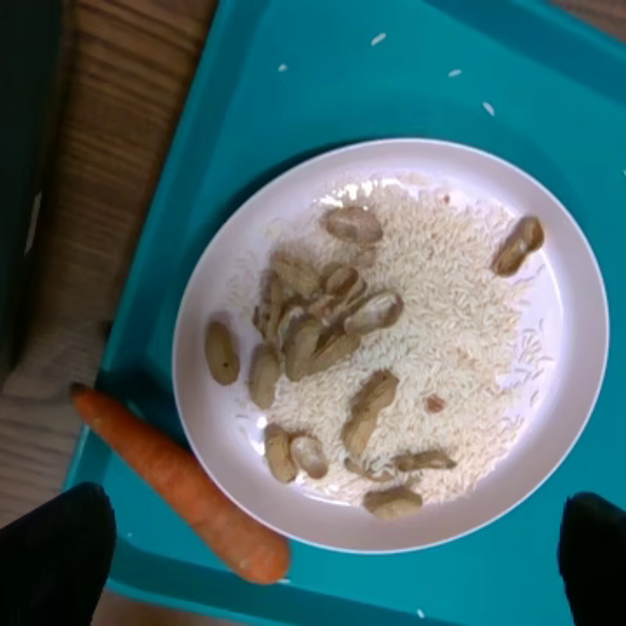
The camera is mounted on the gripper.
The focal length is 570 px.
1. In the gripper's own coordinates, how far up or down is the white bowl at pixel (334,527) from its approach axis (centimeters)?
13.3 centimeters down.
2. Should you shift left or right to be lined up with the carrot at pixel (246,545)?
Left.
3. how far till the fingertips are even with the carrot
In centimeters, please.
Approx. 10.5 centimeters.
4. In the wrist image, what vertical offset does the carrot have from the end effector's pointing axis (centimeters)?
12.6 centimeters down.
